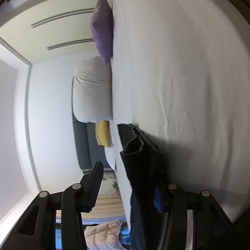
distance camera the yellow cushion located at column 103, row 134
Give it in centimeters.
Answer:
153.8
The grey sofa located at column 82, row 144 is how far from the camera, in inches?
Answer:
81.5
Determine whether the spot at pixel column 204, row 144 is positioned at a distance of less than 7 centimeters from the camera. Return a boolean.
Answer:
False
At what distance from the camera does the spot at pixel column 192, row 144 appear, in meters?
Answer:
0.105
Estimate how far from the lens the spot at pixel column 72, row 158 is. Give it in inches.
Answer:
83.8
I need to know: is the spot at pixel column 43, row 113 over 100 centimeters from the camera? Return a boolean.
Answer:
True
